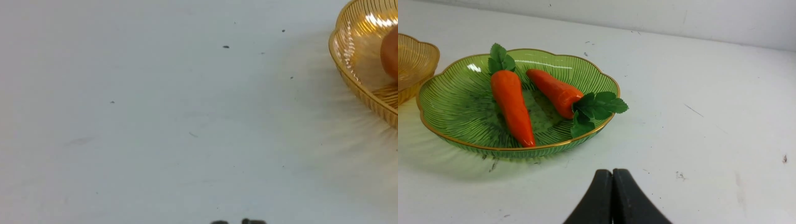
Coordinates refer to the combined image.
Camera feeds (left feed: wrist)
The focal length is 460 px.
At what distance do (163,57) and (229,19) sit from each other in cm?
9.4

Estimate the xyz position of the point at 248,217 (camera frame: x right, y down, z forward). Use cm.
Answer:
(3.1, 6.5, 28.1)

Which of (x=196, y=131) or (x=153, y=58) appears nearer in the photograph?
(x=196, y=131)

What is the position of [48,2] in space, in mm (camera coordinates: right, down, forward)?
(-167, -121, 532)

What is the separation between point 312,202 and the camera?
0.29 metres

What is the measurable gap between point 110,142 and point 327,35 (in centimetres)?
23.9

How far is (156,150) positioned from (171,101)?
2.30 inches

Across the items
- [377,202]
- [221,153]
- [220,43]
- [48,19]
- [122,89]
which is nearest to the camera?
[377,202]

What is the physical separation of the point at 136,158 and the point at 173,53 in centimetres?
14.1

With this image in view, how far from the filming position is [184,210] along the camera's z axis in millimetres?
289

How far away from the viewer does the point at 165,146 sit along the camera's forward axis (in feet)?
1.10

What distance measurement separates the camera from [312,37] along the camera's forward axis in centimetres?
44.6

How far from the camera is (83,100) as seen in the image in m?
0.39

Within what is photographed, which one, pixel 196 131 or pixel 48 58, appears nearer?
pixel 196 131

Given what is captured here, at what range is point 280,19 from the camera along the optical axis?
0.48 meters

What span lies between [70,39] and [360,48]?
27.6 centimetres

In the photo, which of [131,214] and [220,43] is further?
[220,43]

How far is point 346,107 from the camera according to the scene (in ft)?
1.18

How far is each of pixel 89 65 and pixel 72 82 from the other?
2.7 centimetres

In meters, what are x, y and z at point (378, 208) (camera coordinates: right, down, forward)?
(0.113, 0.060, 0.281)

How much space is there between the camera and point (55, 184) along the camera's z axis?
31.4cm

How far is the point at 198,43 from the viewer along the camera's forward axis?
0.45 metres

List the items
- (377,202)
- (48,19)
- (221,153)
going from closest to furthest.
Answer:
1. (377,202)
2. (221,153)
3. (48,19)
